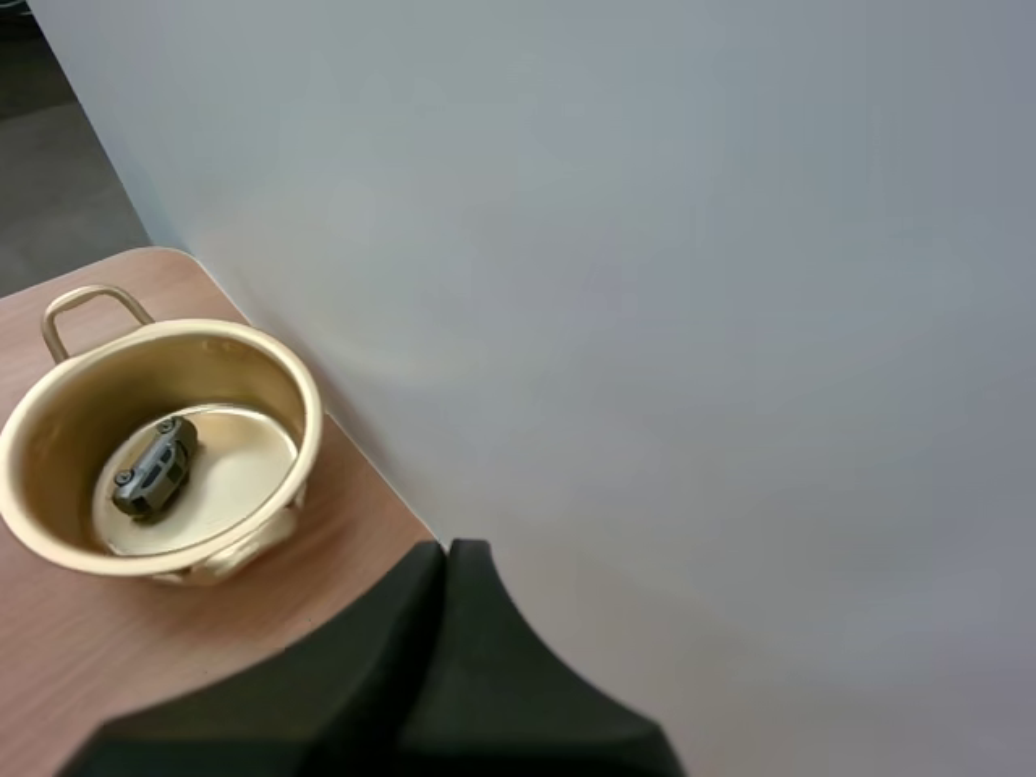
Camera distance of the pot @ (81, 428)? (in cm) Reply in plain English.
Close to 36.9 cm.
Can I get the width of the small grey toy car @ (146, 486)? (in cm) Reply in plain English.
3.0 cm or so.
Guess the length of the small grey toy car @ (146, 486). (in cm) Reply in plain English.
around 6.5 cm
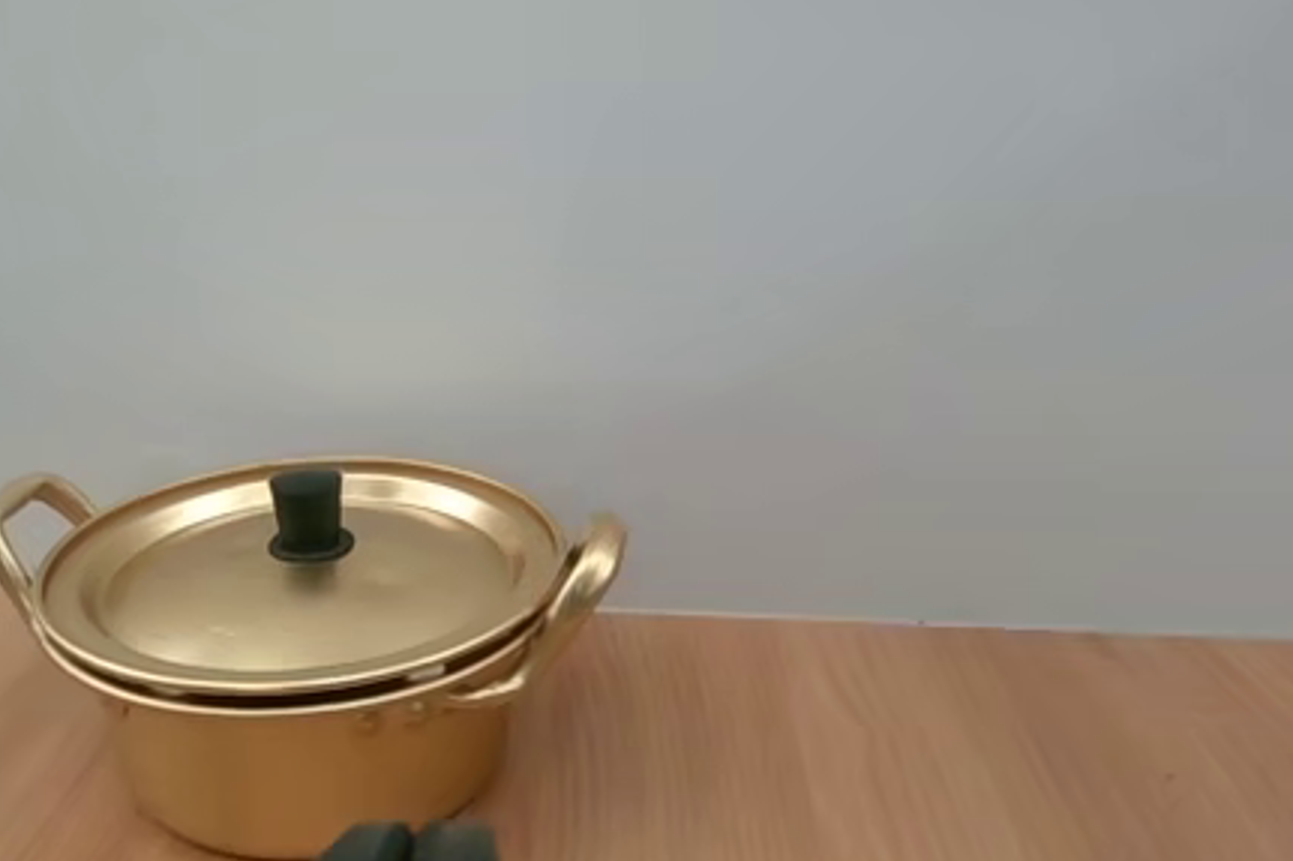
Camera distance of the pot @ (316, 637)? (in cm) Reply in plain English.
Close to 33.4 cm.
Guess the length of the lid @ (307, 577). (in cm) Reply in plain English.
around 16.1 cm
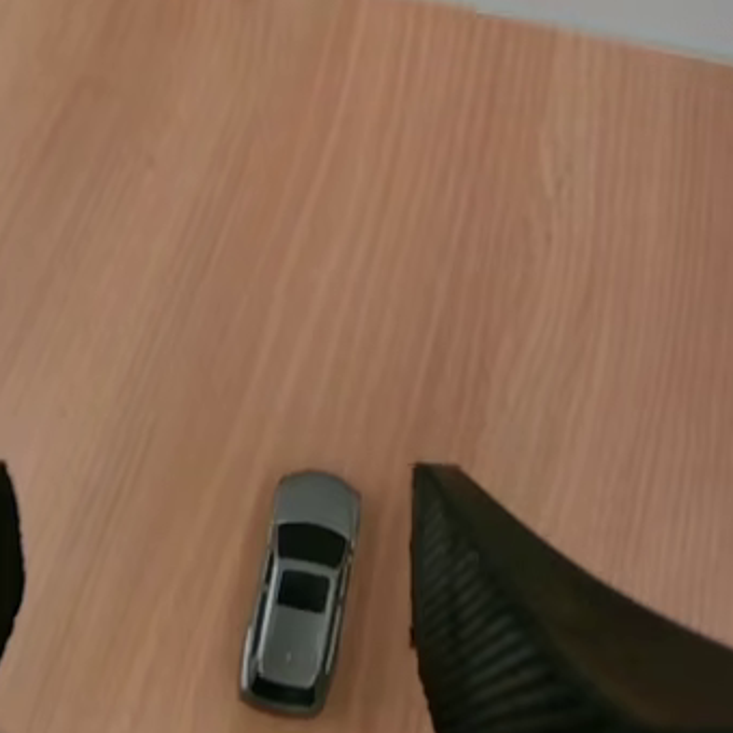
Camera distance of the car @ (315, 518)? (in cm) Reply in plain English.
Close to 24.2 cm.
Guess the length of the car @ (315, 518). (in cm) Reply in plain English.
around 6.6 cm
